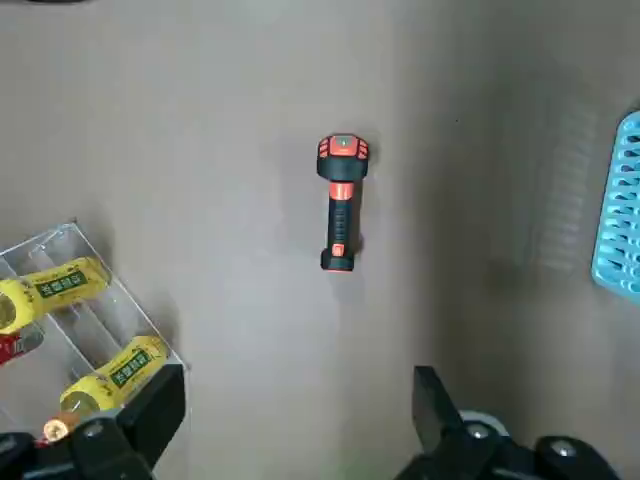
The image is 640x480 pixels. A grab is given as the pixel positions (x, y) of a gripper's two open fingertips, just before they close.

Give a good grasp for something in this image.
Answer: [[322, 204], [359, 204]]

